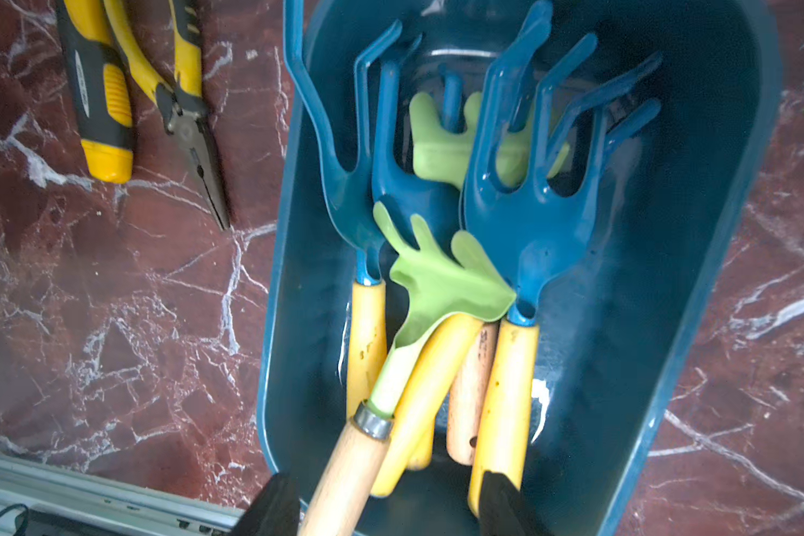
Q1. If the dark teal plastic storage box located at (x=620, y=309) were knocked straight sideways toward the farther of the photo's left and right edges, which edge would it head for, left or right?
(1) right
(2) left
A1. (2)

Q2. To push the dark teal plastic storage box located at (x=620, y=309) off the farther of the photo's left and right edges, which side of it do I poke, left or right?
(1) right
(2) left
A2. (1)

